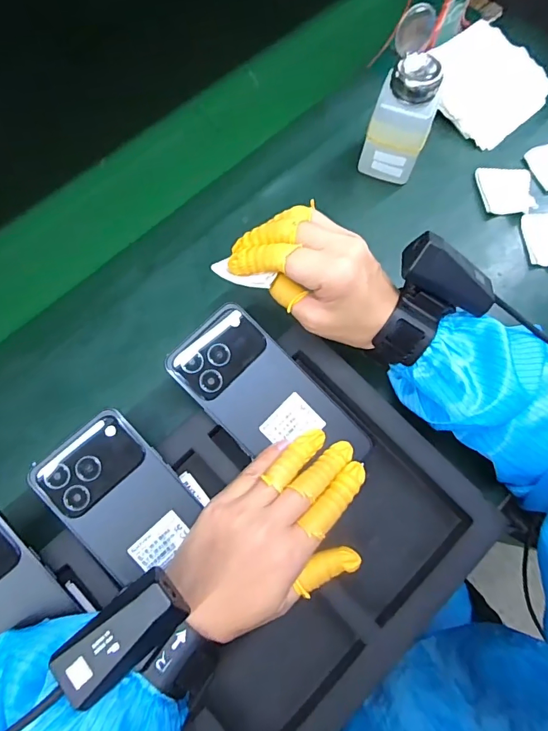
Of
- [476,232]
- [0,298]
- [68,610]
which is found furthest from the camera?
[476,232]

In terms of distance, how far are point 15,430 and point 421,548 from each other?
33.7 cm

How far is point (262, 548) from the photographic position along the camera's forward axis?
0.273 metres

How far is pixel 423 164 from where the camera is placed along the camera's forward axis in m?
0.454

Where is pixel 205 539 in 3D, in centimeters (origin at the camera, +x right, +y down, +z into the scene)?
(-4.5, 11.2, 28.4)

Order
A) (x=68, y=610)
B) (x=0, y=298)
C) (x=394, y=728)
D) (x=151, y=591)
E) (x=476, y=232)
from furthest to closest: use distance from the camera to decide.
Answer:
(x=476, y=232), (x=0, y=298), (x=68, y=610), (x=394, y=728), (x=151, y=591)

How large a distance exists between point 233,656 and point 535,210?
0.474 meters

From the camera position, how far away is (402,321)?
325 millimetres

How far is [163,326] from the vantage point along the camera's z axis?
0.399 meters

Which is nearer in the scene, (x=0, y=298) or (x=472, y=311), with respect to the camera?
(x=472, y=311)

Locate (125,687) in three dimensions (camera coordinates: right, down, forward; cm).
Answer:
(-8.3, 18.1, 24.5)

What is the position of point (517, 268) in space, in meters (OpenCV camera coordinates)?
(0.231, -0.093, 0.427)

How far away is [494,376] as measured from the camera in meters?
0.313

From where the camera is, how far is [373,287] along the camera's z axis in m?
0.312

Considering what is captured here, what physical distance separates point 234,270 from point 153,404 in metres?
0.135

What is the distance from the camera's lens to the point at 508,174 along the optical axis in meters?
0.450

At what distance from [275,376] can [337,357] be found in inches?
2.18

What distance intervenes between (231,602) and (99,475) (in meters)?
0.127

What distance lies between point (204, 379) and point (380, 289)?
0.474 feet

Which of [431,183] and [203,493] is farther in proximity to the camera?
[431,183]

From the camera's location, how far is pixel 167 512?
314 mm

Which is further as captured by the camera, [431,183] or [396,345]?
[431,183]

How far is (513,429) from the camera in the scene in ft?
1.044
